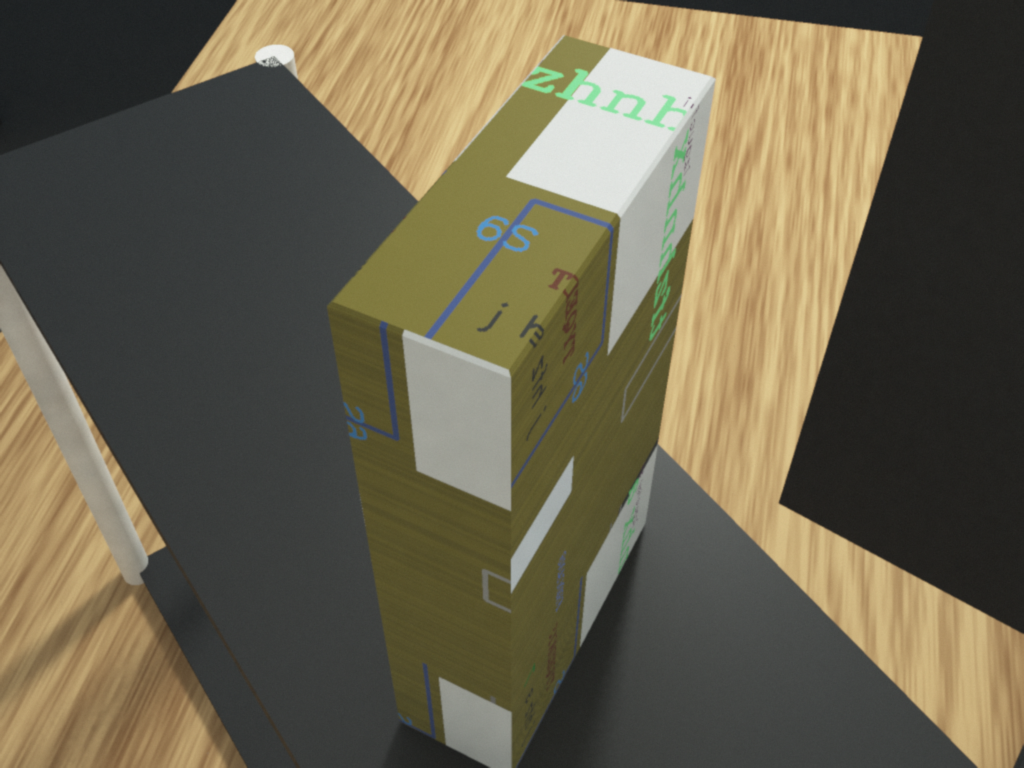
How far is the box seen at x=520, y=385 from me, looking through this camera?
7.5 in.
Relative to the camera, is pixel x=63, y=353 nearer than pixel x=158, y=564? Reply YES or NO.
YES.
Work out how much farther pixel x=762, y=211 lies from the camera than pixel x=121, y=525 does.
11.0 in.
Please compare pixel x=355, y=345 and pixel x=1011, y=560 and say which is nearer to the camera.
Pixel x=355, y=345.
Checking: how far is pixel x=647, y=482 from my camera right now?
13.4 in.
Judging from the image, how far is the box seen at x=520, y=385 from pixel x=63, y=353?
10.9 in.
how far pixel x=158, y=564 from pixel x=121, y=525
2.0 in.
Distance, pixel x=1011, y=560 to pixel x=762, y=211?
18.2 in.
